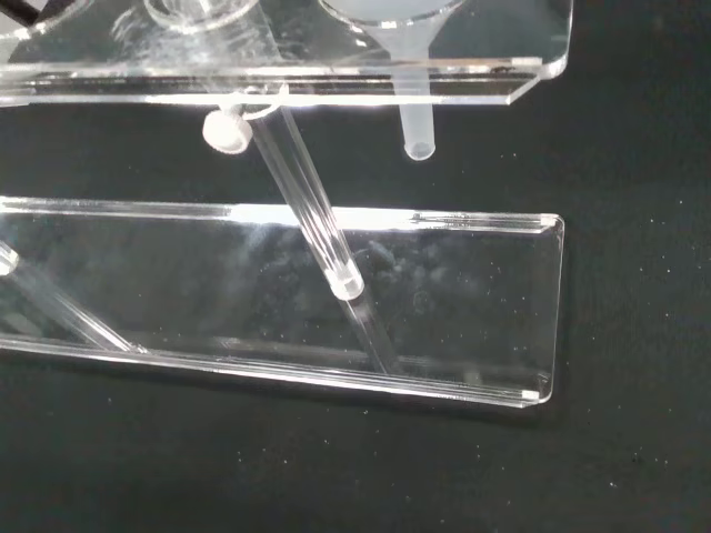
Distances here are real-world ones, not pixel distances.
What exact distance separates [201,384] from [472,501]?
13.8cm

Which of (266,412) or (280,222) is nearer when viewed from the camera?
(266,412)

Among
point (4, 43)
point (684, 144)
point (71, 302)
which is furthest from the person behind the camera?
point (71, 302)

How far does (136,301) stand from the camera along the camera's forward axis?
36.2 centimetres

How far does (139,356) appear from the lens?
344 millimetres

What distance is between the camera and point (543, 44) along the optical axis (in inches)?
5.86

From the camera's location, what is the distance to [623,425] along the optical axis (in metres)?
0.275

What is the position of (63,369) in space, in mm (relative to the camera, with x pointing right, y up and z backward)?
(-152, -52, -352)

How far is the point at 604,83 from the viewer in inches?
14.63

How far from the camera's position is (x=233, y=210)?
38.1 cm

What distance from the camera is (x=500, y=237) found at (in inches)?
13.07

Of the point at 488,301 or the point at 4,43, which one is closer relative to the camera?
the point at 4,43

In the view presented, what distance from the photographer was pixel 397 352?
312mm

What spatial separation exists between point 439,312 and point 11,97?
19.8cm

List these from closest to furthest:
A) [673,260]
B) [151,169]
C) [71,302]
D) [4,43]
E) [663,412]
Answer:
1. [4,43]
2. [663,412]
3. [673,260]
4. [71,302]
5. [151,169]

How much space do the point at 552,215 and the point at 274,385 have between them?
15.7 centimetres

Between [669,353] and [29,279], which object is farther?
[29,279]

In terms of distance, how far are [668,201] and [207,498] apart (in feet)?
0.827

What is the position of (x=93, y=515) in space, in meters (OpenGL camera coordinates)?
(-0.118, -0.111, -0.306)

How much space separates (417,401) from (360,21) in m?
0.181

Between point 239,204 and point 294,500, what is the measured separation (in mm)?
168

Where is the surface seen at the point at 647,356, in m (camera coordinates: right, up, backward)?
(0.121, -0.038, -0.288)

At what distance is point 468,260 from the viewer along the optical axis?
0.329 meters
